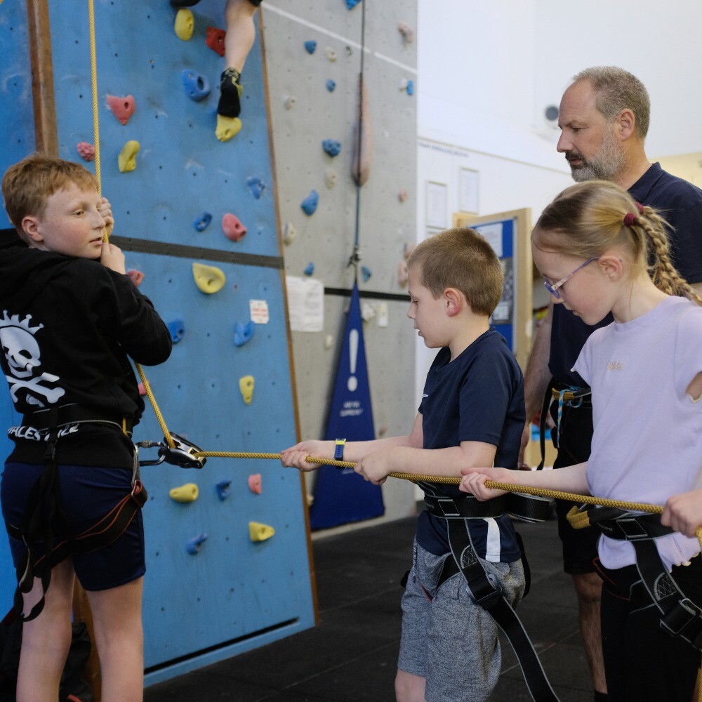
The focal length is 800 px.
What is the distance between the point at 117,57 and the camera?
246cm

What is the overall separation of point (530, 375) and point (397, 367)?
278 cm

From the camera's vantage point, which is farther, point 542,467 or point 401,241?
point 401,241

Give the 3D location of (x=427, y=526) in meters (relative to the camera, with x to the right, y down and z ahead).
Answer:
(0.15, 0.35, 1.60)

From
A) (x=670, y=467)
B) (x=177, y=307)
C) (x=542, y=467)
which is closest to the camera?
(x=670, y=467)

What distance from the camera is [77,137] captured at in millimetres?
2303

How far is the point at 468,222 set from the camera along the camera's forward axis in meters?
5.38

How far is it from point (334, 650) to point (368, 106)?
3.12m

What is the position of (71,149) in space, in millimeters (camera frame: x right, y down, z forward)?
(-797, -577, 2285)

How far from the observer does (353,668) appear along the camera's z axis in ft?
8.53

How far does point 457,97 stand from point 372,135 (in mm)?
1638

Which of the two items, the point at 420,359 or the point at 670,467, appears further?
the point at 420,359

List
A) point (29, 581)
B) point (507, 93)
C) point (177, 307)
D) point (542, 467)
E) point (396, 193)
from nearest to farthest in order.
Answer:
point (29, 581) < point (542, 467) < point (177, 307) < point (396, 193) < point (507, 93)

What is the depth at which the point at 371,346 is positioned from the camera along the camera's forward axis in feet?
15.7

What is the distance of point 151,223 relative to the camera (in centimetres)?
254

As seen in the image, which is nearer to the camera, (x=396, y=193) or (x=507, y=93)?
(x=396, y=193)

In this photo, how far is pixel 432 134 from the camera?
5.53 metres

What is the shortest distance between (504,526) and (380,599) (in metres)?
1.94

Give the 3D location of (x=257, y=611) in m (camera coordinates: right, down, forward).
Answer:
(-0.32, 0.90, 2.76)

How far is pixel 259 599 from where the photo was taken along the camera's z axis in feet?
9.08

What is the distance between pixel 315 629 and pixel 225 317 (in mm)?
1208

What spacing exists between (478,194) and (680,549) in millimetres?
4931

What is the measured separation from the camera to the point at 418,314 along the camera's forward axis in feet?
5.31
